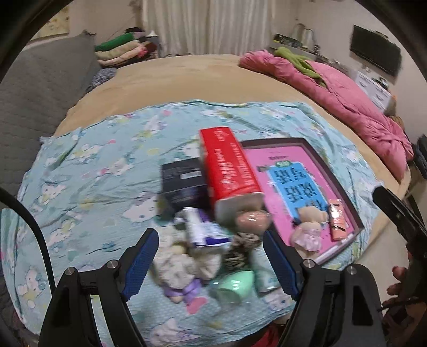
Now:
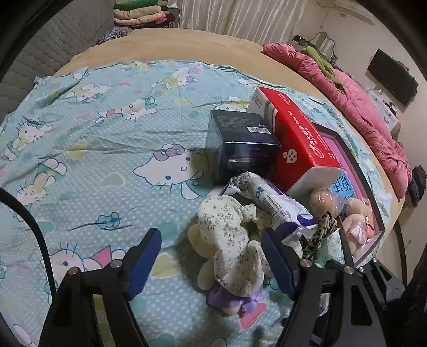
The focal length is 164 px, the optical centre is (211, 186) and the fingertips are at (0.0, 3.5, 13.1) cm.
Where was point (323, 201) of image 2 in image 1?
[242, 222]
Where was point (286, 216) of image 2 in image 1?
[193, 239]
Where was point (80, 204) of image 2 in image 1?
[92, 238]
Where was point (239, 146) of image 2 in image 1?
[173, 193]
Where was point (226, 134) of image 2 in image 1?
[166, 185]
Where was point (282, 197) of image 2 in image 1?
[202, 224]
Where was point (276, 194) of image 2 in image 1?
[198, 222]
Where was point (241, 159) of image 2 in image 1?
[181, 199]
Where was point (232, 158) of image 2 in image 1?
[175, 200]
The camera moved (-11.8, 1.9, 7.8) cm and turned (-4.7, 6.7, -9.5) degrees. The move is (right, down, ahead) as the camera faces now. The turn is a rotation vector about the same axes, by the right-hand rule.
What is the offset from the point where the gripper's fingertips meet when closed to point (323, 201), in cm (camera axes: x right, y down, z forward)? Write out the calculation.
Match in image 1: (242, 222)
Lens distortion: too large to triangulate
Depth ≈ 16.2 cm
Right of the camera ≈ 13.2 cm
Down from the camera ≈ 1.8 cm
From the fingertips = (right, down, depth) - fingertips = (13.2, 1.8, 16.2) - (0.0, 3.5, 13.1) = (13.2, -1.7, 3.1) cm
Between the fingers? no
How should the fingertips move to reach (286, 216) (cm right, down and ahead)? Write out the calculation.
Match in image 1: (193, 239)
Lens distortion: small
Without the rotation = (193, 239) rotated by (4.7, -6.7, 9.5) degrees = (166, 220)
Shift in x = 166 - 286 = -120 px
Pixels from centre = 166 - 211 = -45 px
Depth = (focal length * move right - pixels from centre * move ahead) / shift = (164 * (-11.8) - (-45) * 7.8) / (-120) = (-1935.2 - (-351)) / (-120) = -1584.2 / (-120) = 13.2 cm
Right of the camera ≈ 6.5 cm
Down from the camera ≈ 2.6 cm
From the fingertips = (right, down, depth) - fingertips = (6.5, 2.6, 13.2) - (0.0, 3.5, 13.1) = (6.5, -0.9, 0.1) cm
Between the fingers? no
